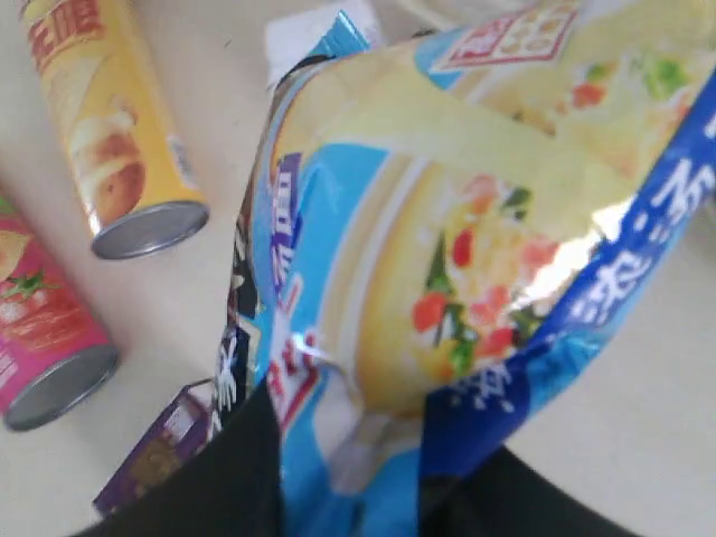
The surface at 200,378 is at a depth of 34.6 centimeters.
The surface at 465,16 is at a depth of 32.6 centimeters.
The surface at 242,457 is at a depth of 6.7 centimeters.
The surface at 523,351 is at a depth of 6.2 centimeters.
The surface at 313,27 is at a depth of 23.4 centimeters.
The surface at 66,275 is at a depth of 38.3 centimeters.
